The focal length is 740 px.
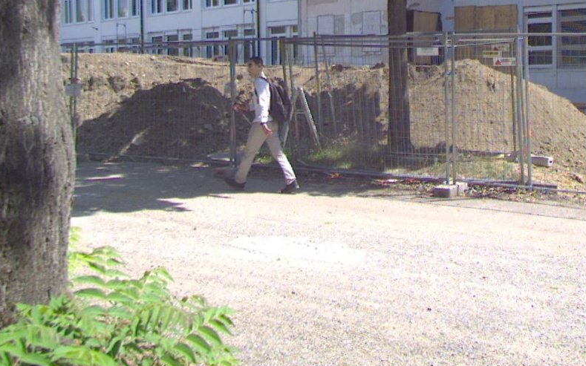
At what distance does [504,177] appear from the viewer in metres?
9.39

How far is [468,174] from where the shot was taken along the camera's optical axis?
977 centimetres

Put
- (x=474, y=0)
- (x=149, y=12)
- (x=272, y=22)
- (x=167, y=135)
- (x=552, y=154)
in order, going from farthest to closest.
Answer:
(x=149, y=12) > (x=272, y=22) > (x=474, y=0) > (x=167, y=135) > (x=552, y=154)

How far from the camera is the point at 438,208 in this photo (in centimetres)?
846

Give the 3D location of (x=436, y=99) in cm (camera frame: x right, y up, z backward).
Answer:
(288, 162, -1452)

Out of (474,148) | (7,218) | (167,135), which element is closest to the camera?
(7,218)

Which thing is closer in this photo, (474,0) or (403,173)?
(403,173)

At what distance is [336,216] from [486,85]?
24.4 ft

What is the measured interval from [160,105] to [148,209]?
6.56 metres

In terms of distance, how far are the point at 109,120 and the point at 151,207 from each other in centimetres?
718

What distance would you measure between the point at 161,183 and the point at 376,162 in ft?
10.1

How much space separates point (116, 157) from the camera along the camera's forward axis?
1356cm

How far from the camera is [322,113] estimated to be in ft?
48.7

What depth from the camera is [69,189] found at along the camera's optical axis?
9.99 m

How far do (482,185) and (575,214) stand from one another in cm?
180

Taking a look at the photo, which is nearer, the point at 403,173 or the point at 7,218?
the point at 7,218

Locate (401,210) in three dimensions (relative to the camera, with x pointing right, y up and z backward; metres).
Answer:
(1.23, -0.29, -8.30)

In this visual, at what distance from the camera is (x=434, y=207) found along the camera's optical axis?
8.44 m

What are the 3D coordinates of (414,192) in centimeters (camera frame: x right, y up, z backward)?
(156, -12, -937)

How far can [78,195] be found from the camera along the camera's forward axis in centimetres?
953

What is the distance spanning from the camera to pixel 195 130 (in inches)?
550

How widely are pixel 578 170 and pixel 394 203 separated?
481 cm

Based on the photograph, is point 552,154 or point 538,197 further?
point 552,154
